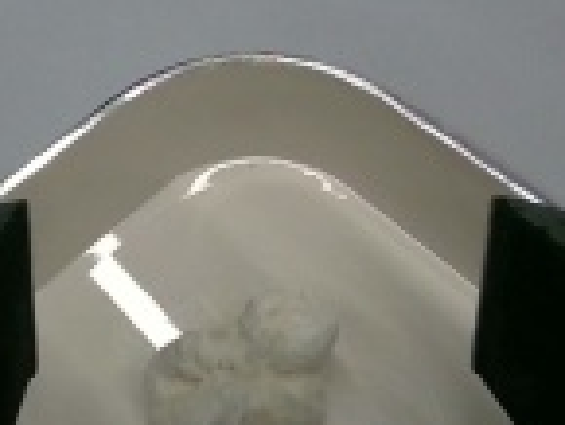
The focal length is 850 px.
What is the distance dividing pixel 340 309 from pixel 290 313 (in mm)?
15

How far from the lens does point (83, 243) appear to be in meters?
0.133

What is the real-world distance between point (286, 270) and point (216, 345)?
0.073ft

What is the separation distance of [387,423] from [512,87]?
0.213 ft

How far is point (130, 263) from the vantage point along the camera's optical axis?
0.133m

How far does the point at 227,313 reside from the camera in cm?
12.8

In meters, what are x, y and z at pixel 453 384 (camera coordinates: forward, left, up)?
(0.122, -0.023, -0.024)

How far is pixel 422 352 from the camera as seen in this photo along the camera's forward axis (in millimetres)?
124

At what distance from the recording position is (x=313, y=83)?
0.131 metres

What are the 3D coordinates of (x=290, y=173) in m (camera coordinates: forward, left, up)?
(0.140, -0.001, 0.006)

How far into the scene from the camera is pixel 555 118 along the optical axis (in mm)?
147

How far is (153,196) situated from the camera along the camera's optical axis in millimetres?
139

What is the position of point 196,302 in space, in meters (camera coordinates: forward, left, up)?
(0.130, 0.013, -0.014)

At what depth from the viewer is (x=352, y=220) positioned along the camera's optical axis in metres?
0.136

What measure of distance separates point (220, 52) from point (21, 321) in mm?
82

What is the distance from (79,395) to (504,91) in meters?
0.088

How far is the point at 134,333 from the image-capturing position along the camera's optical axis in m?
0.127
